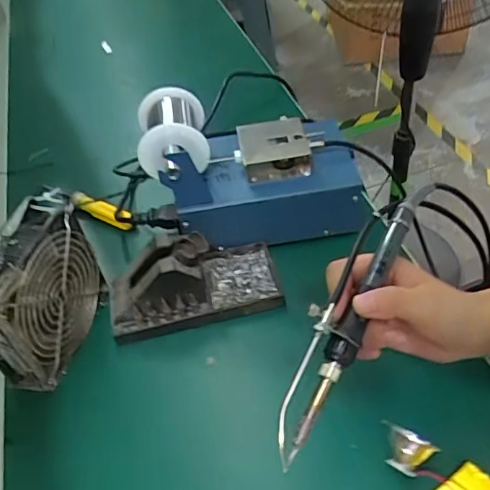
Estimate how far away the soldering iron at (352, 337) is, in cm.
32.9
